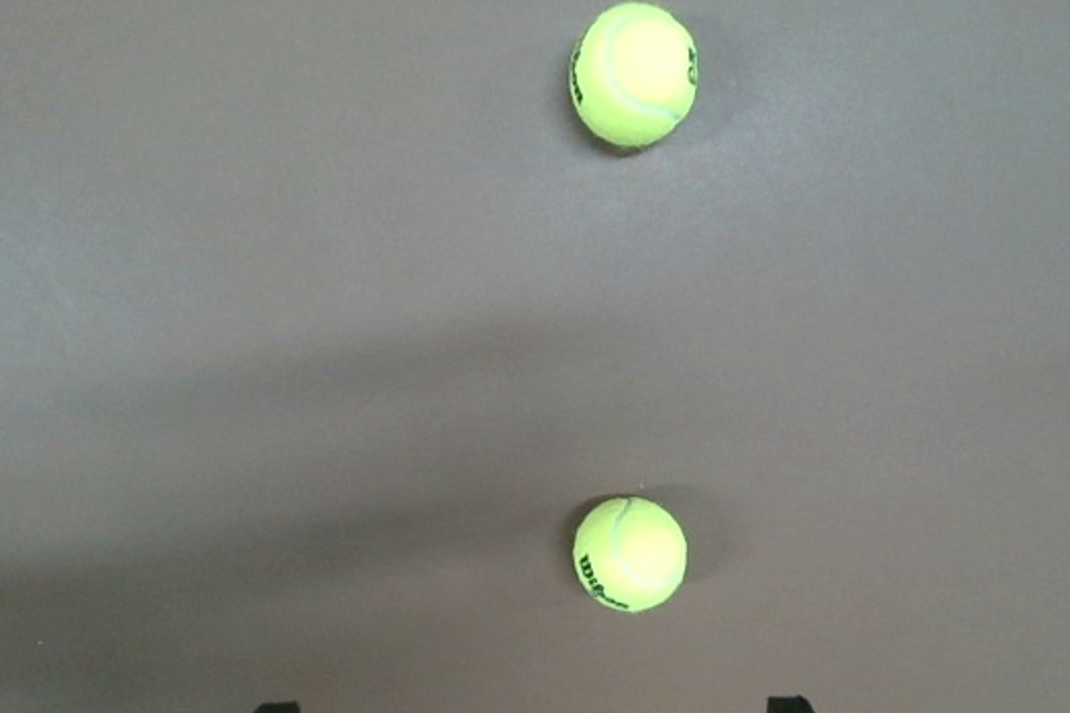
Quick check: width of the tennis ball @ (x=634, y=58)?
A: 6cm B: 3cm
A
